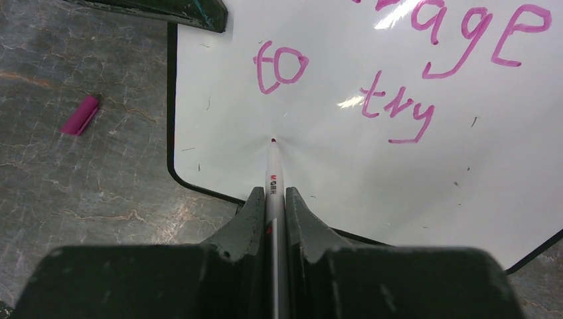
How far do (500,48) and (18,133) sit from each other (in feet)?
1.245

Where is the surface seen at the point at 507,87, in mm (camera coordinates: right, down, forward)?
(127, -41, 158)

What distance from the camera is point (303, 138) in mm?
198

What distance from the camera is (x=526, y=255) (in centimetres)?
22.4

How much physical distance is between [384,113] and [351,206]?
80 mm

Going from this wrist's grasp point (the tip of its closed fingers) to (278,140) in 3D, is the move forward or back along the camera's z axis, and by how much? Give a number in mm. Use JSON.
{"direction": "forward", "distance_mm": 53}

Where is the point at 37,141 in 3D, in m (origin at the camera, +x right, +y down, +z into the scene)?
(-0.226, -0.018, 0.264)

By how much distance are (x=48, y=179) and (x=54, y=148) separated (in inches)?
1.13

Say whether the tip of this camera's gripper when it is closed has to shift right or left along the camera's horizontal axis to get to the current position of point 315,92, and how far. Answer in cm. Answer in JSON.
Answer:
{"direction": "right", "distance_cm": 2.3}

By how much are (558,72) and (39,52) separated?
0.415m

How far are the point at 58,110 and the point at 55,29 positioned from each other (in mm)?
91

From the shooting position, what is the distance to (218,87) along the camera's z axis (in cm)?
18.7

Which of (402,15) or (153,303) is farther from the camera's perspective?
(402,15)

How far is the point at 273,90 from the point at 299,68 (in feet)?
0.071

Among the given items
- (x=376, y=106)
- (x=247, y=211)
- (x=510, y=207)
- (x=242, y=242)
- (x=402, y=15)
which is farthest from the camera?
(x=510, y=207)

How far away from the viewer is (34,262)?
241mm

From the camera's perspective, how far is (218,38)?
16.9 cm

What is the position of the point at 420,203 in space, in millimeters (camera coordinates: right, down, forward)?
(104, 31, 211)

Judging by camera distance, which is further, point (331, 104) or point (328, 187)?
point (328, 187)

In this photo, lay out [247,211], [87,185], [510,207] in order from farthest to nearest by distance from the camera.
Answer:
[87,185] → [510,207] → [247,211]

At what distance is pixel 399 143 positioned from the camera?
0.617 ft

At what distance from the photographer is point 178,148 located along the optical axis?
222mm

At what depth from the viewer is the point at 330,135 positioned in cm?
19.3

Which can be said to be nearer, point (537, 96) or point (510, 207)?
point (537, 96)

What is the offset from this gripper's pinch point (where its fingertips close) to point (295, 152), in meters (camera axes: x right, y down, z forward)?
(0.012, -0.023, 0.056)

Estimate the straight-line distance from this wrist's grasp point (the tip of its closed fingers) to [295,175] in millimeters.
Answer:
69

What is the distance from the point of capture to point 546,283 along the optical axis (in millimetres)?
266
